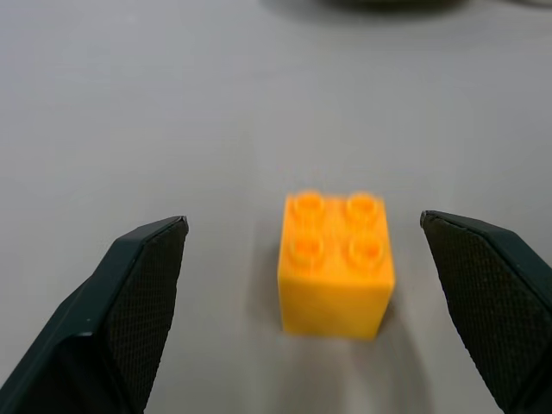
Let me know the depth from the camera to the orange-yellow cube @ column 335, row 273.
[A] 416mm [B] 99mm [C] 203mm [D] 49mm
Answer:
B
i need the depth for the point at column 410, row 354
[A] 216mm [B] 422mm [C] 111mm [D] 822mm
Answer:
C
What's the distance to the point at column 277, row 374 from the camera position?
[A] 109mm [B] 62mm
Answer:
A
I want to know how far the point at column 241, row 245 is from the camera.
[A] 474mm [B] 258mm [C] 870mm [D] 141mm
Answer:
D
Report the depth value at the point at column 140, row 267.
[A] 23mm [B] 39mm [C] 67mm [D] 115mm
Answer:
C
